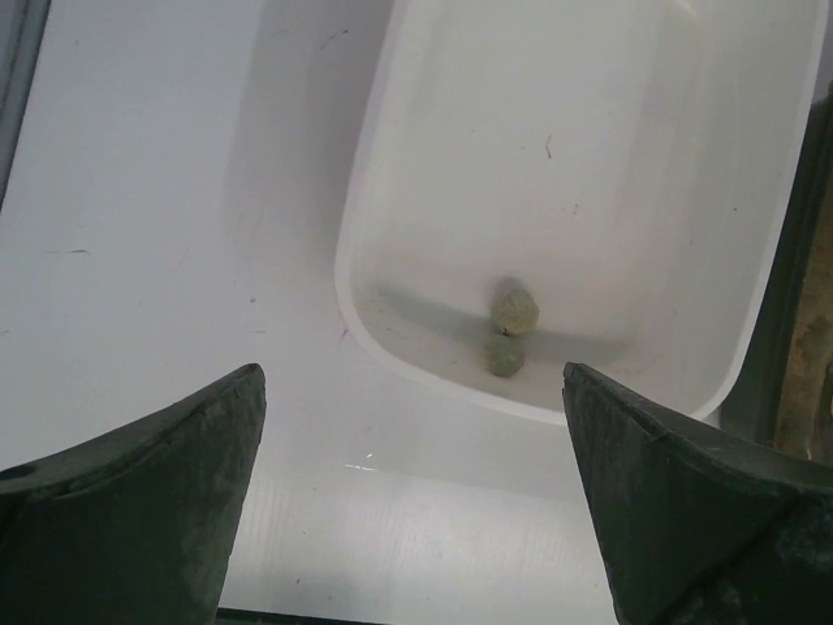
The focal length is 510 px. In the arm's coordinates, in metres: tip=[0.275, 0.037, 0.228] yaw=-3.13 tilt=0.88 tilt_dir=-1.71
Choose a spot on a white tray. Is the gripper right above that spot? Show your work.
White tray: pixel (596, 152)
Where the gripper would land: (371, 345)
Gap right in the picture ≈ 0.180 m
Gap up in the picture ≈ 0.139 m
Picture right, in the arm's axes = (cos(yaw), sin(yaw)) = (cos(-3.13), sin(-3.13)) = (-1.000, -0.012)
Picture up, in the arm's axes = (-sin(yaw), cos(yaw)) = (0.012, -1.000)
Move = gap right × picture right + gap up × picture up = 0.180 × (-1.000, -0.012) + 0.139 × (0.012, -1.000) = (-0.178, -0.141) m
New position = tip + move = (0.275, 0.037) + (-0.178, -0.141) = (0.097, -0.104) m
Length of the move = √((-0.178)² + (-0.141)²) = 0.227 m
Lined up (within 0.02 m)? 0.227 ≥ 0.02, so no
